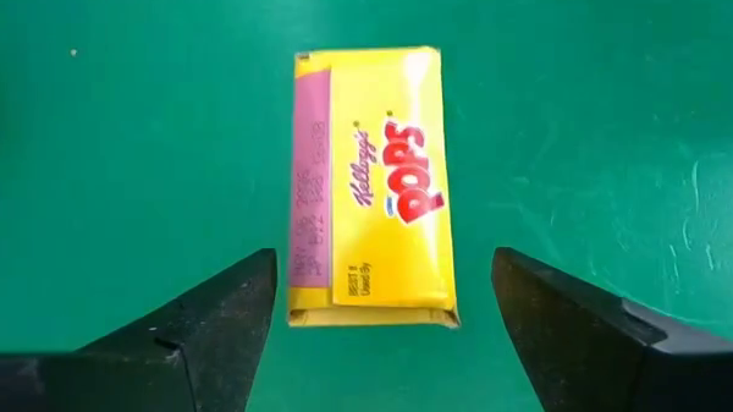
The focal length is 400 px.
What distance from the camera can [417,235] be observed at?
9.5cm

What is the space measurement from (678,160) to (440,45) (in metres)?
0.150

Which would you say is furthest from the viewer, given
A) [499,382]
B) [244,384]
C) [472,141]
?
[472,141]

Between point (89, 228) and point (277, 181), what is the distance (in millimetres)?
110

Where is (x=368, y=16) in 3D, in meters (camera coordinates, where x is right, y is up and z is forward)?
(0.001, 0.119, 0.248)

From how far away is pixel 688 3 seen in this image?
0.247 meters

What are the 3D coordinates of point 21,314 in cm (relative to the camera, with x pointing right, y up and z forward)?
(-18.8, -5.9, 21.0)

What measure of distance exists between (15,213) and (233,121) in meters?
0.136

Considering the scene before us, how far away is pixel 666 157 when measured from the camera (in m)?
0.226

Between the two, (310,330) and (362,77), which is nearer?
(362,77)

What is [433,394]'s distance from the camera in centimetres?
20.3

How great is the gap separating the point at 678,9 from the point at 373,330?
268mm

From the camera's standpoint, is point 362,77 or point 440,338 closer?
point 362,77

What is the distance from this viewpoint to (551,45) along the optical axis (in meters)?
0.242

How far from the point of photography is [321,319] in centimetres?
9.4

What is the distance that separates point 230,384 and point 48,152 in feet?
0.768

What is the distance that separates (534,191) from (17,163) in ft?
0.988

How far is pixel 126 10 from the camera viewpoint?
251 mm

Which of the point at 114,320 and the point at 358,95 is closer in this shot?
the point at 358,95

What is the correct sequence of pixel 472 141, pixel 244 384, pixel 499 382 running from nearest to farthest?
pixel 244 384 < pixel 499 382 < pixel 472 141

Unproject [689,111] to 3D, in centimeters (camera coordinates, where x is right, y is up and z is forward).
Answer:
(18.7, 5.4, 23.2)

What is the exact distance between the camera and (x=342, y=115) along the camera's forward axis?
0.100 m

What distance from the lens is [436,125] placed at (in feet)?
0.335
